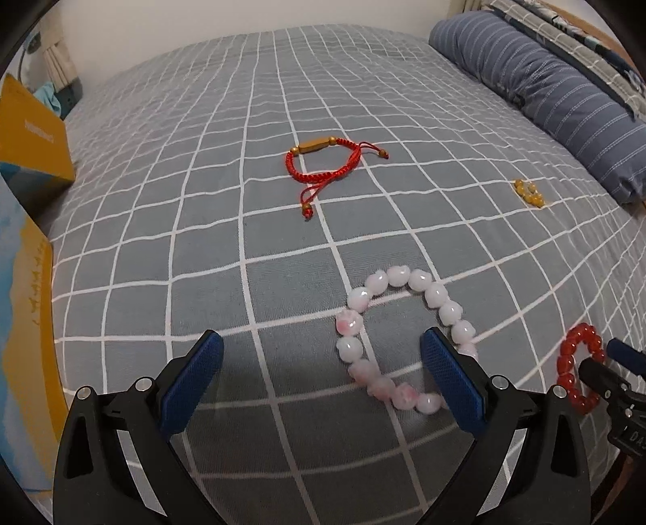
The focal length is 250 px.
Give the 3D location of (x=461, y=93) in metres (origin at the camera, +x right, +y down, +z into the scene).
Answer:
(0.309, -0.378, 0.384)

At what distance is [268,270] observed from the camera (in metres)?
0.13

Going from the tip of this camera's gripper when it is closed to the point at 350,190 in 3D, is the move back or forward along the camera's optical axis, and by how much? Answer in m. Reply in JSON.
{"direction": "forward", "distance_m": 0.034}

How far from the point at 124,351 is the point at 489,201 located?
277 mm

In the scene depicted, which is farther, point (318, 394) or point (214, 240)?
point (214, 240)

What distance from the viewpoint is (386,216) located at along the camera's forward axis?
150 millimetres

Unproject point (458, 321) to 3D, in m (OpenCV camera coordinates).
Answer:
(0.068, 0.028, 0.108)

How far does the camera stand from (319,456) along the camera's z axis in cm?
8.3

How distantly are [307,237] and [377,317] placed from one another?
0.06 m

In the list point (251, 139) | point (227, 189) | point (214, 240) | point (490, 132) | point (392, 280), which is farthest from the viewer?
point (490, 132)

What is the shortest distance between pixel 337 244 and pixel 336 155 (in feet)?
0.32

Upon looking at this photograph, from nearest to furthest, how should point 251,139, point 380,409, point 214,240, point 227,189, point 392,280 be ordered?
point 380,409
point 392,280
point 214,240
point 227,189
point 251,139

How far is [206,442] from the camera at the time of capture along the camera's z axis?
83 millimetres

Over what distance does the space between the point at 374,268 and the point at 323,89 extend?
1.078 feet

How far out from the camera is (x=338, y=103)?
276mm

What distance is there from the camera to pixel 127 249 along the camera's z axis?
0.14 m

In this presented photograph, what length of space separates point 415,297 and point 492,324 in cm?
5.1

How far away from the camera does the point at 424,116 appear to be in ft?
0.87

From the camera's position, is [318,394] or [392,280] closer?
[318,394]

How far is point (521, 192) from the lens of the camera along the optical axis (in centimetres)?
17.7

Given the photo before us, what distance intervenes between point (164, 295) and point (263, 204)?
85 millimetres

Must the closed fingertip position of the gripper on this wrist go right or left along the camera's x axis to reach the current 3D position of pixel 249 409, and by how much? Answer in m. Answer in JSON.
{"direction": "left", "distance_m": 0.031}

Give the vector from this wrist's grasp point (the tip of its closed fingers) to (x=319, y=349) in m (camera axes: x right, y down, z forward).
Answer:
(0.000, 0.003, -0.023)

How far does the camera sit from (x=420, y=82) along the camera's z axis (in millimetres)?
389

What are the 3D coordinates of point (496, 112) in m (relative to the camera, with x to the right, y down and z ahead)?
(0.366, -0.319, 0.346)

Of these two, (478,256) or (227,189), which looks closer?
(478,256)

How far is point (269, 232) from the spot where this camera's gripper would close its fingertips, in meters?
0.06
